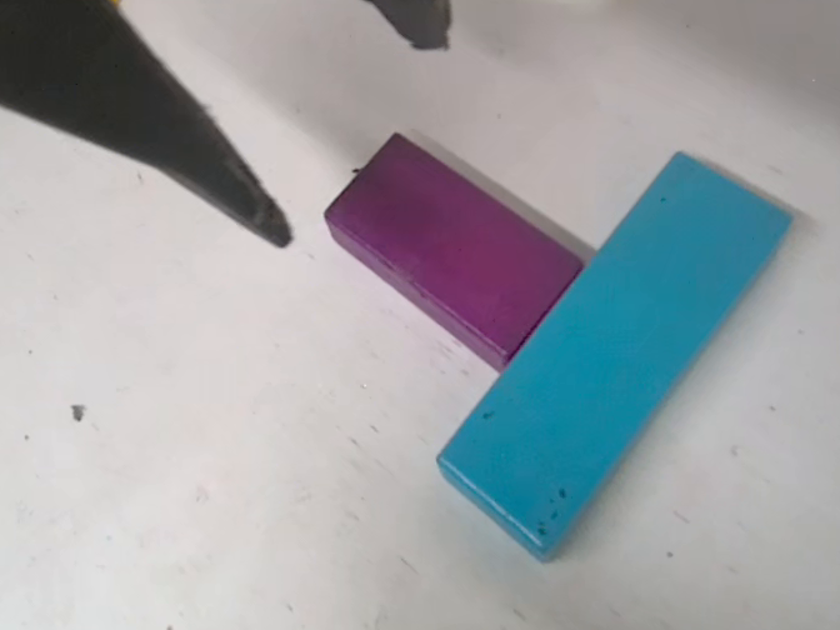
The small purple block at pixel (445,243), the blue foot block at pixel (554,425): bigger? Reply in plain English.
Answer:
Larger one: the blue foot block.
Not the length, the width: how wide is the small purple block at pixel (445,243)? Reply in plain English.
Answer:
I'd put it at 1.2 inches.
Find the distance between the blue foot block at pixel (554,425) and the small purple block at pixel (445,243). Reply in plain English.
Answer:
Approximately 1.9 inches.
